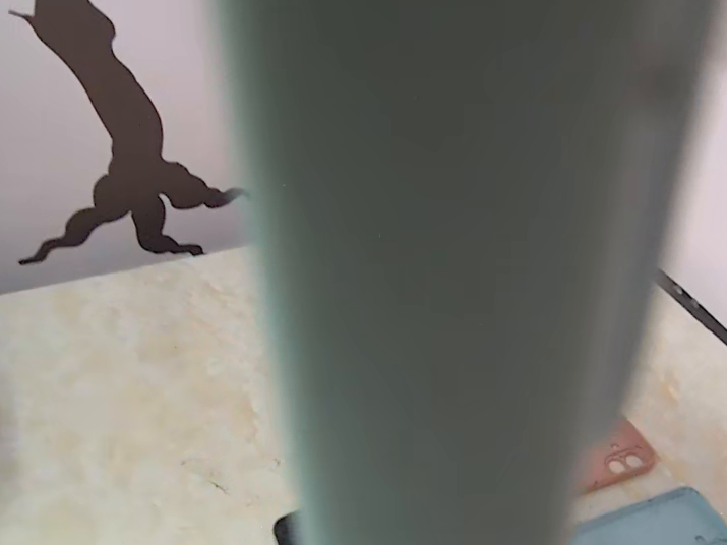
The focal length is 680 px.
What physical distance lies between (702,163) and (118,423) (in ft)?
2.083

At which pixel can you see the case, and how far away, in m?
[619,461], 0.547 m

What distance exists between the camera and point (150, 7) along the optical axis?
701 mm

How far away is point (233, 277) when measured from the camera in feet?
2.426

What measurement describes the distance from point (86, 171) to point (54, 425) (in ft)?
0.918

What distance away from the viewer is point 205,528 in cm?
49.9

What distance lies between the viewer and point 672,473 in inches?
21.31

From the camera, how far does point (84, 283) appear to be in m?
0.720

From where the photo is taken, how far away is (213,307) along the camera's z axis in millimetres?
698

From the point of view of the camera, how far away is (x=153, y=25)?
0.710 metres

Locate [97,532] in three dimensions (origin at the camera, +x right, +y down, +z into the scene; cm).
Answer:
(-18.7, 17.6, 49.5)

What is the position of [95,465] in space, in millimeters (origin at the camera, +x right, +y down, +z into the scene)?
(-204, 143, 543)

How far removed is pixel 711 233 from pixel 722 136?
0.097 metres

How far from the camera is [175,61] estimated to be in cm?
73.2
